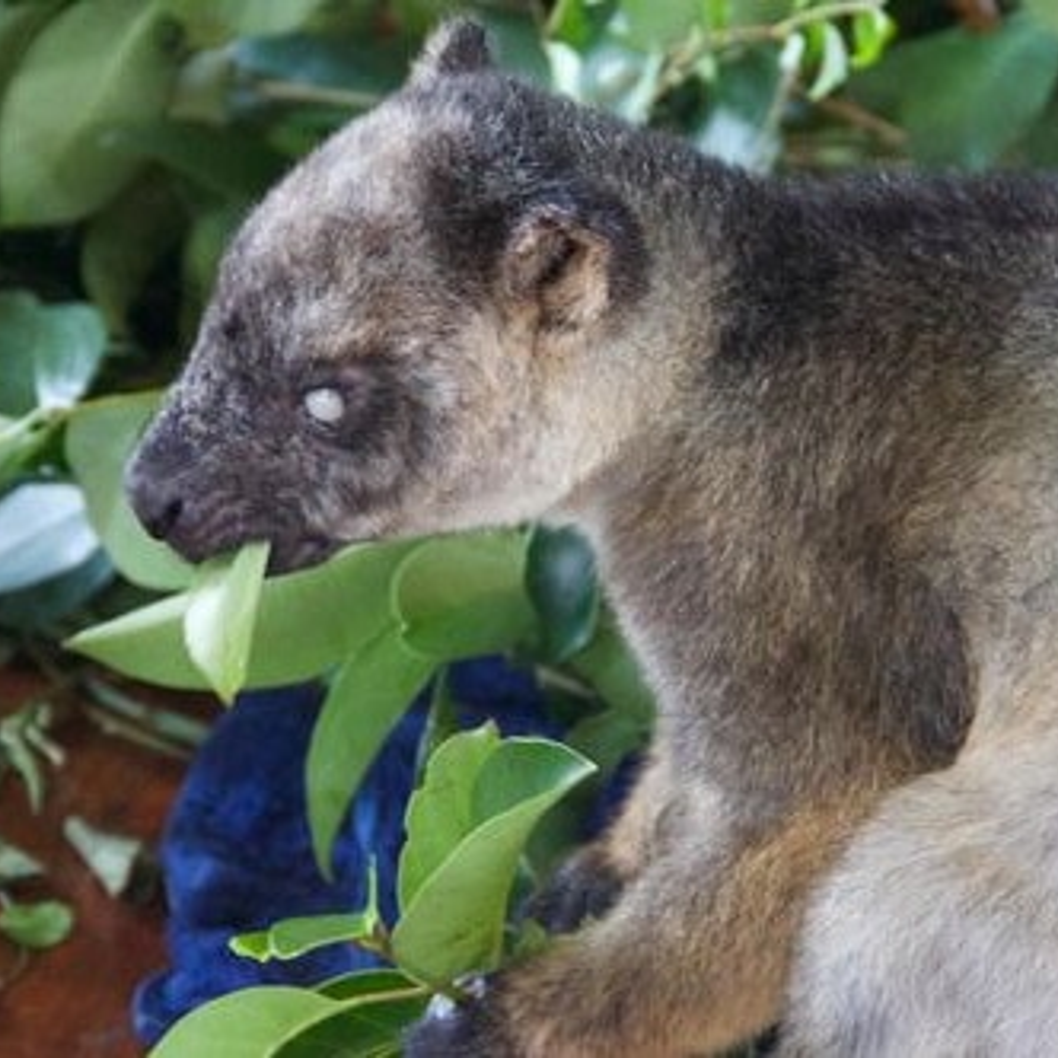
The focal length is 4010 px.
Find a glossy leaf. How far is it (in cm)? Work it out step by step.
Position in the image: (282, 626)
Opposite edges: (68, 648), (415, 546)
Apparent size = √((415 - 68)² + (648 - 546)²) = 362 px
Real size ≈ 10.5 cm
Distance = focal length · real size / apparent size = 4010 · 10.5 / 362 = 116.3 cm
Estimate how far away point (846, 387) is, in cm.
105.3
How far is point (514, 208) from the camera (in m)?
1.030
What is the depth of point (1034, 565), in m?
1.027
